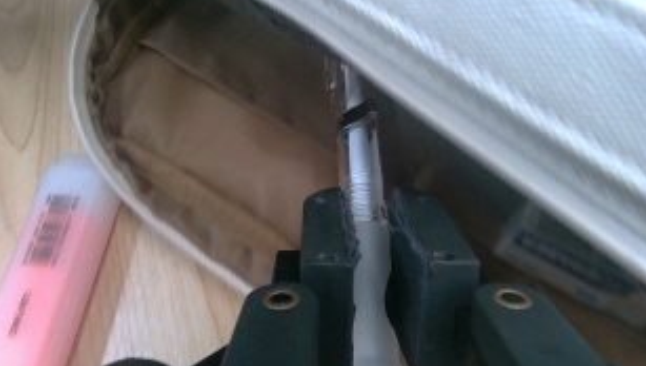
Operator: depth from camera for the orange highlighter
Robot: From where the picture was taken, the orange highlighter is about 13.0 cm away.
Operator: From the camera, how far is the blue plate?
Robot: The camera can't see the blue plate from here.
